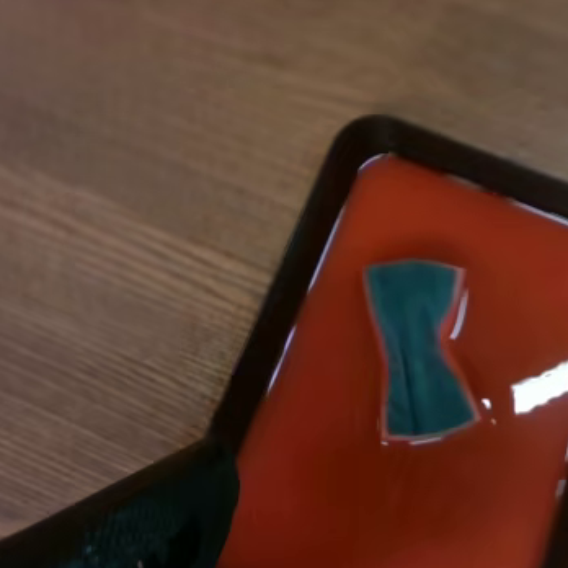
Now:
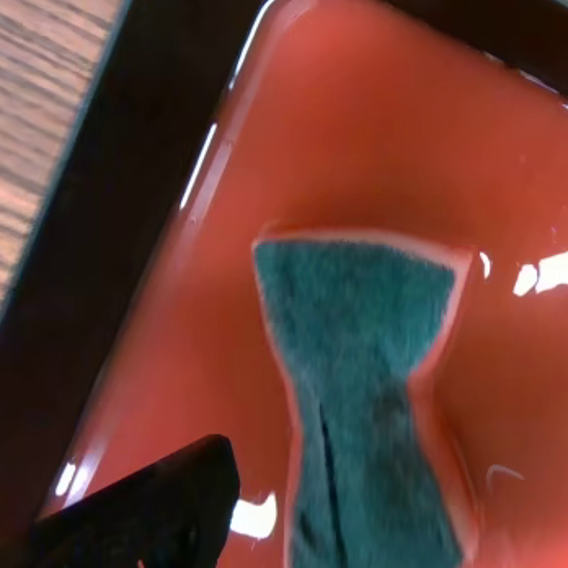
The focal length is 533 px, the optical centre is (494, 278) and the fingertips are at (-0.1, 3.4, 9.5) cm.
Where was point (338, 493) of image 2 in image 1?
[410, 376]
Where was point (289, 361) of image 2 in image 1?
[383, 320]
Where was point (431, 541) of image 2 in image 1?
[458, 406]
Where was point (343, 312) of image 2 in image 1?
[408, 292]
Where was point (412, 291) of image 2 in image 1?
[438, 281]
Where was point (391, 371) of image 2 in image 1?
[432, 320]
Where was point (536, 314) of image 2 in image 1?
[499, 297]
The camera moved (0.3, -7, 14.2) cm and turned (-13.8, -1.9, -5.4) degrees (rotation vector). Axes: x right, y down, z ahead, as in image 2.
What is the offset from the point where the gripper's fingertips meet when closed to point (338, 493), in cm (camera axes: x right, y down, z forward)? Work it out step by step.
In image 1: (410, 376)
Lens distortion: small
With the camera's turn undone = (410, 376) rotated by (13.8, 1.9, 5.4) degrees = (426, 239)
Parallax in y = 239 − 493 = -254 px
Pixels from centre = 239 − 278 = -39 px
Depth = (focal length × move down − pixels from centre × move ahead) ÷ parallax = (533 × (-7) − (-39) × 14.2) ÷ (-254) = (-3731 − (-553.8)) ÷ (-254) = -3177.2 ÷ (-254) = 12.5 cm
Right of the camera = (x − centre x) × depth ÷ focal length = (338 − 494) × 12.5 ÷ 533 = -3.7 cm
Down from the camera = (y − centre y) × depth ÷ focal length = (493 − 278) × 12.5 ÷ 533 = 5.0 cm
Offset = (right, down, depth) − fingertips = (-3.7, 5.0, 12.5) − (-0.1, 3.4, 9.5) = (-3.6, 1.6, 3.0) cm
Is that point where the fingertips would close? no
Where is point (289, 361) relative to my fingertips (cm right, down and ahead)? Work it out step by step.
In image 1: (383, 320)
Lens distortion: small
With the camera's turn undone = (383, 320) rotated by (13.8, 1.9, 5.4) degrees = (403, 181)
Parallax in y = 181 − 361 = -180 px
Pixels from centre = 181 − 278 = -97 px
Depth = (focal length × move down − pixels from centre × move ahead) ÷ parallax = (533 × (-7) − (-97) × 14.2) ÷ (-180) = (-3731 − (-1377.4)) ÷ (-180) = -2353.6 ÷ (-180) = 13.1 cm
Right of the camera = (x − centre x) × depth ÷ focal length = (289 − 494) × 13.1 ÷ 533 = -5.0 cm
Down from the camera = (y − centre y) × depth ÷ focal length = (361 − 278) × 13.1 ÷ 533 = 2.0 cm
Offset = (right, down, depth) − fingertips = (-5.0, 2.0, 13.1) − (-0.1, 3.4, 9.5) = (-4.9, -1.4, 3.6) cm
Is that point where the fingertips would close? no
